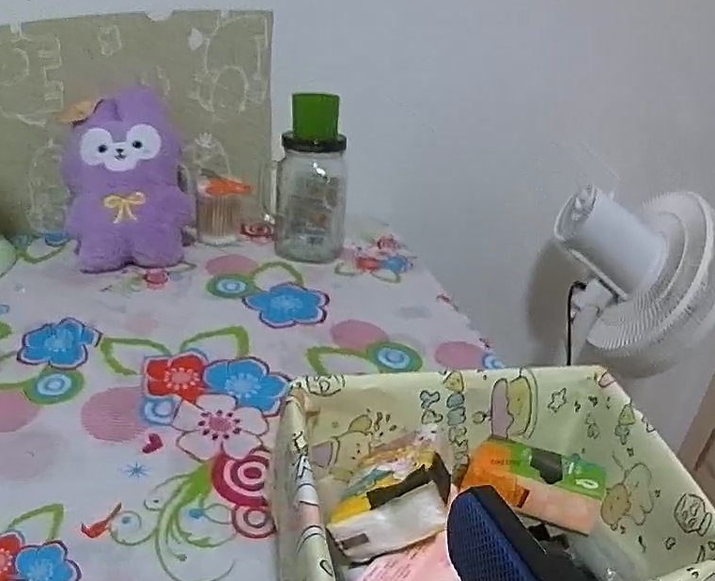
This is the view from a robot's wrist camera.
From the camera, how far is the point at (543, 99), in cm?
~82.5 cm
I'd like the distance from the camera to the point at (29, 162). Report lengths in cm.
~65.3 cm
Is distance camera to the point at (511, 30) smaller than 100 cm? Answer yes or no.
Yes
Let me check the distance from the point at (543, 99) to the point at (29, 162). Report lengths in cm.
~74.2 cm
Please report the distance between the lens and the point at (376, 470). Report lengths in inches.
~10.7 in
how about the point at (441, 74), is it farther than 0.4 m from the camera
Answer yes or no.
Yes
